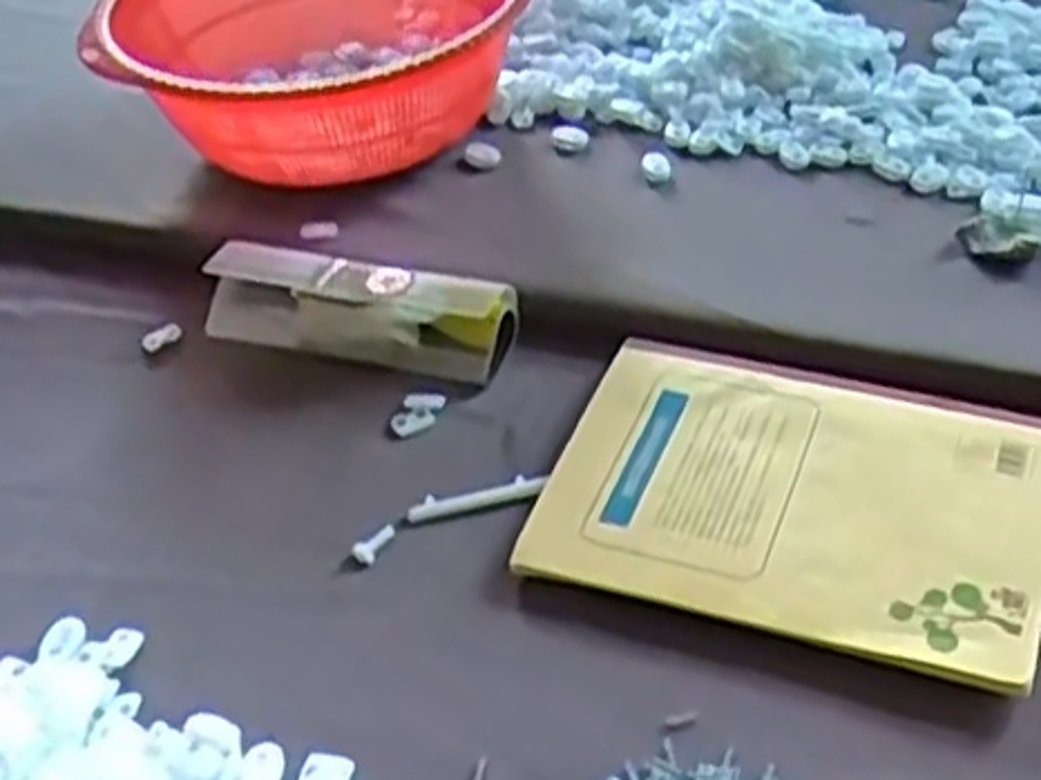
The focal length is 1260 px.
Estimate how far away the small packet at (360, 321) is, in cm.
61.7
